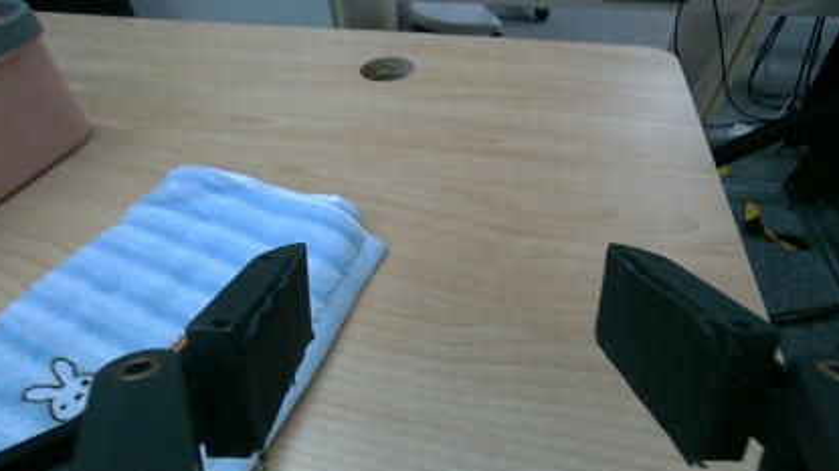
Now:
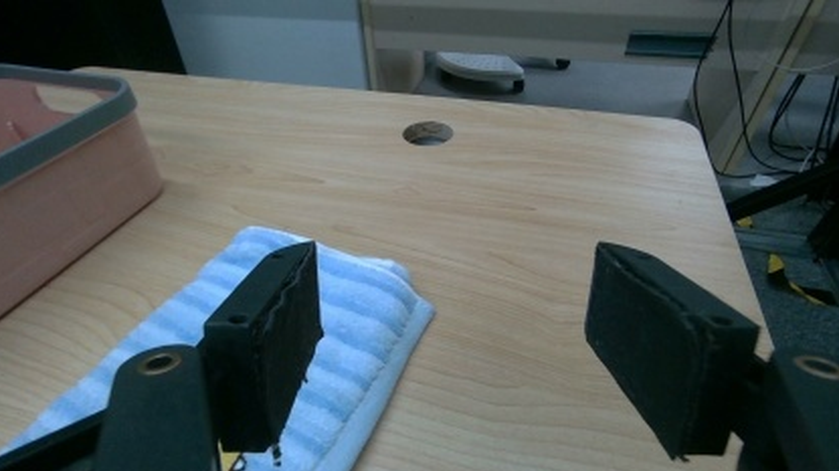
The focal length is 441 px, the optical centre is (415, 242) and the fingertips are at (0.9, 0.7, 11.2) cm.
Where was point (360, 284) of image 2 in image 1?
[302, 221]
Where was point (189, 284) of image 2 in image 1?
[108, 229]
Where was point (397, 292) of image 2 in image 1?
[342, 228]
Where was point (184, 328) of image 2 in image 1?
[100, 276]
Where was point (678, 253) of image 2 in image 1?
[653, 181]
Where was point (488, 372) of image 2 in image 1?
[443, 311]
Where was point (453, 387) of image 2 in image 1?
[405, 328]
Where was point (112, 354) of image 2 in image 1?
[11, 308]
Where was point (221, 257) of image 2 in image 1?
[147, 200]
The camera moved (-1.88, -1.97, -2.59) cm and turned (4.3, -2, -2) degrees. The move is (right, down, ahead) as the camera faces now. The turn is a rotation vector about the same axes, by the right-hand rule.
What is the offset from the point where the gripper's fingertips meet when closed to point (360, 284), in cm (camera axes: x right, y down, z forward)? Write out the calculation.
Same point in image 1: (302, 221)
Lens distortion: small
With the camera's turn undone = (302, 221) rotated by (-4.3, 2, 2) degrees = (319, 251)
Parallax in x = 319 - 360 = -41 px
Pixels from centre = 319 - 415 = -96 px
Depth = (focal length * move right - pixels from centre * move ahead) / parallax = (441 * (-1.88) - (-96) * (-2.59)) / (-41) = (-829.08 - 248.64) / (-41) = -1077.72 / (-41) = 26.3 cm
Right of the camera = (x - centre x) * depth / focal length = (360 - 415) * 26.3 / 441 = -3.3 cm
Down from the camera = (y - centre y) * depth / focal length = (284 - 242) * 26.3 / 441 = 2.5 cm
From the fingertips = (right, down, depth) - fingertips = (-3.3, 2.5, 26.3) - (0.9, 0.7, 11.2) = (-4.2, 1.8, 15.1) cm
Would closing now pinch that exact spot? no
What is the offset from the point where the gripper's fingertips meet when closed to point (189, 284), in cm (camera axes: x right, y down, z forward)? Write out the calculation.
Same point in image 1: (108, 229)
Lens distortion: small
With the camera's turn undone = (108, 229) rotated by (-4.3, 2, 2) degrees = (130, 252)
Parallax in x = 130 - 189 = -59 px
Pixels from centre = 130 - 415 = -285 px
Depth = (focal length * move right - pixels from centre * move ahead) / parallax = (441 * (-1.88) - (-285) * (-2.59)) / (-59) = (-829.08 - 738.15) / (-59) = -1567.23 / (-59) = 26.6 cm
Right of the camera: about -13.8 cm
Down from the camera: about 2.6 cm
From the fingertips = (right, down, depth) - fingertips = (-13.8, 2.6, 26.6) - (0.9, 0.7, 11.2) = (-14.7, 1.9, 15.4) cm
Would closing now pinch that exact spot? no
